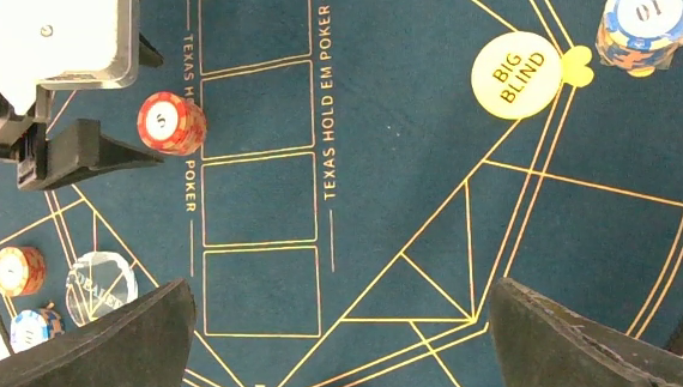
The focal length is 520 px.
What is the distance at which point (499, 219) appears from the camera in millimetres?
305

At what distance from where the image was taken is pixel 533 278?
0.29 meters

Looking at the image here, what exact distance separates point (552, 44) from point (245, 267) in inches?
9.48

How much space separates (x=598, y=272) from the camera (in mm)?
284

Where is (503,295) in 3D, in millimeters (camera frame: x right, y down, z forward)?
(42, 27, 134)

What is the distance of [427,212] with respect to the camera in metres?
0.32

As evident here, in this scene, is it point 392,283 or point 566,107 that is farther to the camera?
point 392,283

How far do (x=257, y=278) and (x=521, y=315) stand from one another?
10.13 inches

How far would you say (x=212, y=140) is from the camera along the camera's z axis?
37.8 cm

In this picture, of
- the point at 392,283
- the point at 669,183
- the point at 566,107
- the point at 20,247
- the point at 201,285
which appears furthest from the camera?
the point at 20,247

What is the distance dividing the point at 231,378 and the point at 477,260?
7.37 inches

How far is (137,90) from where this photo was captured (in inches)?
15.99

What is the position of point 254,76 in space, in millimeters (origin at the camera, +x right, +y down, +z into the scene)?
(-61, -82, 371)

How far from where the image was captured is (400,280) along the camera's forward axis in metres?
0.32

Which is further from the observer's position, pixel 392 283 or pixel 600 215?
pixel 392 283

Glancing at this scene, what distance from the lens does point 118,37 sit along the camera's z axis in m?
0.19

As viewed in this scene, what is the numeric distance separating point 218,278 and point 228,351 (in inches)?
2.04

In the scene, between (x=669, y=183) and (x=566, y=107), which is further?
(x=566, y=107)

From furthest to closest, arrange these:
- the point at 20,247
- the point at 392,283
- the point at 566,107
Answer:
the point at 20,247 → the point at 392,283 → the point at 566,107

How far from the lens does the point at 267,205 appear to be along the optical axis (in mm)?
358

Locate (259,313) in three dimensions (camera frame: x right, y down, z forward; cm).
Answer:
(-5.6, 8.3, 35.2)

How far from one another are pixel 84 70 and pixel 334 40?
0.630 ft

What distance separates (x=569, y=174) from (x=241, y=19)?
0.809ft
